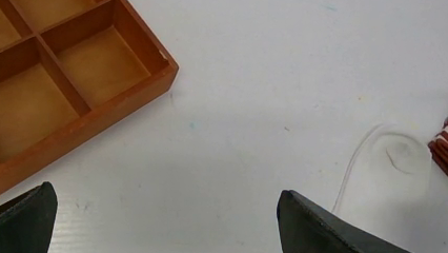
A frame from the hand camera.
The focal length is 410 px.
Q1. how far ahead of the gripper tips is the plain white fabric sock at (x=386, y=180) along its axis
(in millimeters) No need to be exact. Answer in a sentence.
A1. The approach-axis offset between the TCP and the plain white fabric sock at (x=386, y=180) is 179 mm.

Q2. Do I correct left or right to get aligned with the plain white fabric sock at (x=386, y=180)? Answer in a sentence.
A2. Relative to my fingers, the plain white fabric sock at (x=386, y=180) is on my right.

